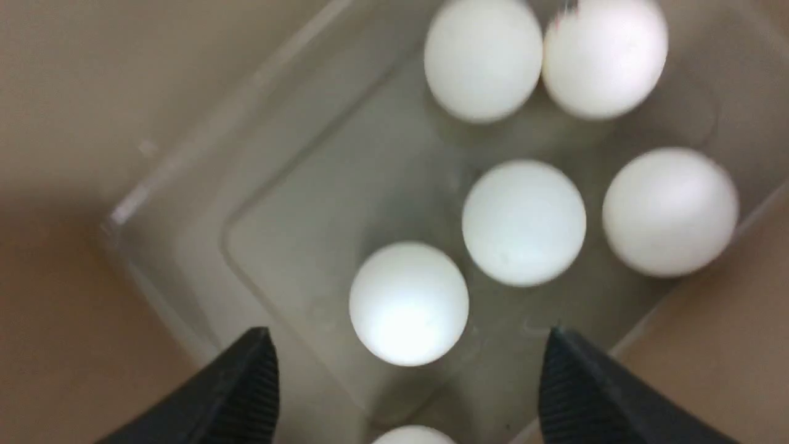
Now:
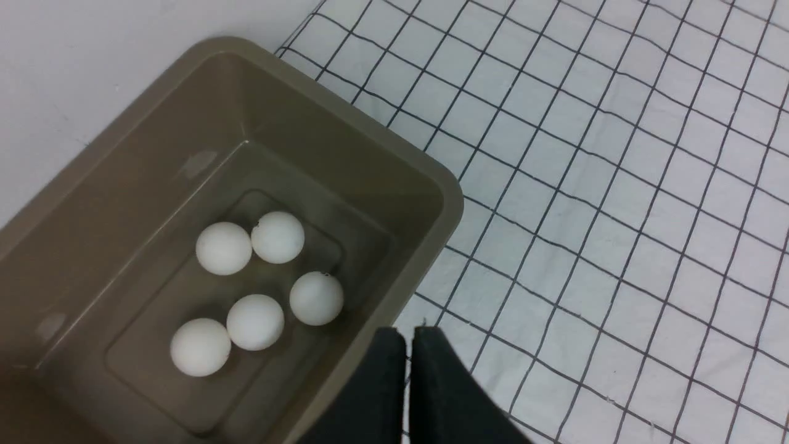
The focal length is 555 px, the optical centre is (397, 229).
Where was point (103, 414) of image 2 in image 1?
[203, 348]
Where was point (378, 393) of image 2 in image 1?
on the gripper
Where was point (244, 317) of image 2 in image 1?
[520, 225]
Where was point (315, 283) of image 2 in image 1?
[696, 175]
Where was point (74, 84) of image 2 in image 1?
out of view
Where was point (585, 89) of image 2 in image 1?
out of view
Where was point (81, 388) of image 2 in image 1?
[168, 289]
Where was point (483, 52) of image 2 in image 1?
out of view
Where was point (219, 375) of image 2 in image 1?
hidden
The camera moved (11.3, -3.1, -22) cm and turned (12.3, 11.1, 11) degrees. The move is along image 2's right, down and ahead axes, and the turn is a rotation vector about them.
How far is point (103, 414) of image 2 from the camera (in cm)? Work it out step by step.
In image 1: (203, 348)
Lens distortion: small
With the camera's turn undone = (203, 348) rotated by (-12.3, -11.1, -11) degrees = (94, 553)
Shift in y = 553 − 414 = 139 px
Pixels from centre = 553 − 229 = 324 px
Depth = (focal length × move down − pixels from centre × move ahead) / shift = (555 × (-3.1) − 324 × (-22)) / 139 = (-1720.5 − (-7128)) / 139 = 5407.5 / 139 = 38.9 cm
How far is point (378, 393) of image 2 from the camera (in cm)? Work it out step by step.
In image 1: it moves with the camera, so can't triangulate
Depth by eye ≈ 8.6 cm
